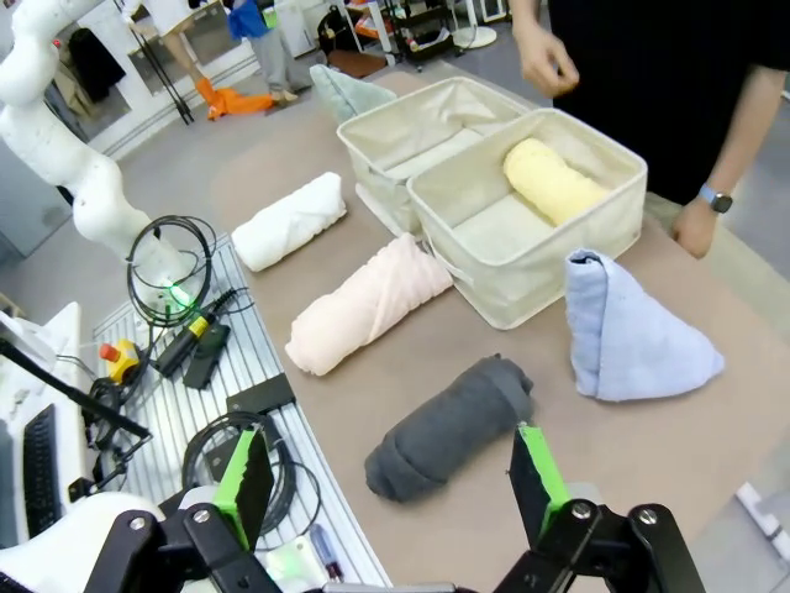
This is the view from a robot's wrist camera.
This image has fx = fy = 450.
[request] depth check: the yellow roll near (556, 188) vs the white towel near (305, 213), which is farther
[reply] I think the white towel.
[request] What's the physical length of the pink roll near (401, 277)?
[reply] About 23.9 centimetres, I think.
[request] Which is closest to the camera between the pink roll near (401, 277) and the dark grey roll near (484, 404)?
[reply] Should be the dark grey roll.
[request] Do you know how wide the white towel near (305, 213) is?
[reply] 9.0 centimetres, roughly.
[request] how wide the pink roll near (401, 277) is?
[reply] Around 8.6 centimetres, I'd say.
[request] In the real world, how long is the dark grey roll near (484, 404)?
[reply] Approximately 21.1 centimetres.
